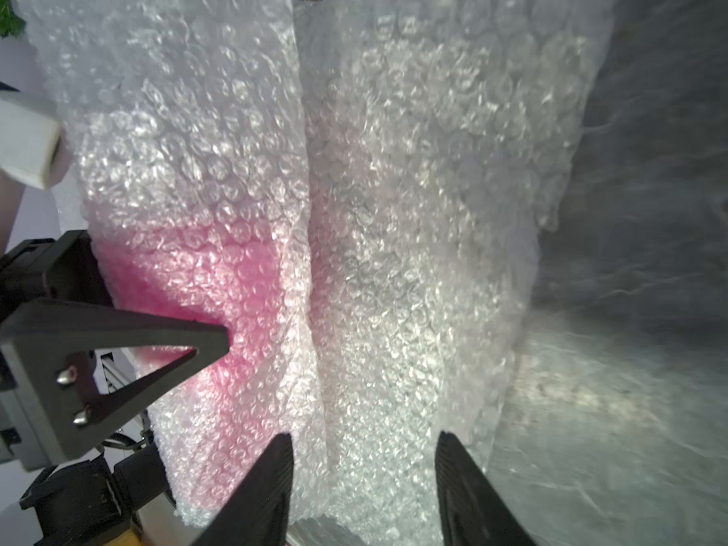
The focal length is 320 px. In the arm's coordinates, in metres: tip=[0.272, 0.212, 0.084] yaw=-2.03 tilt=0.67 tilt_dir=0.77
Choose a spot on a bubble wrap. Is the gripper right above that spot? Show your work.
Bubble wrap: at (175, 89)
Where the gripper would land: (454, 356)
Error right in the picture ≈ -0.087 m
Error up in the picture ≈ 0.105 m
Picture right, in the arm's axes = (cos(yaw), sin(yaw)) = (cos(-2.03), sin(-2.03)) = (-0.443, -0.896)
Picture up, in the arm's axes = (-sin(yaw), cos(yaw)) = (0.896, -0.443)
Move = error right * picture right + error up * picture up = -0.087 * (-0.443, -0.896) + 0.105 * (0.896, -0.443) = (0.133, 0.031) m
New position = tip + move = (0.272, 0.212) + (0.133, 0.031) = (0.405, 0.243) m
Distance to move = sqrt(0.133^2 + 0.031^2) = 0.137 m
Lined up (within 0.02 m)? 0.137 >= 0.02, so no
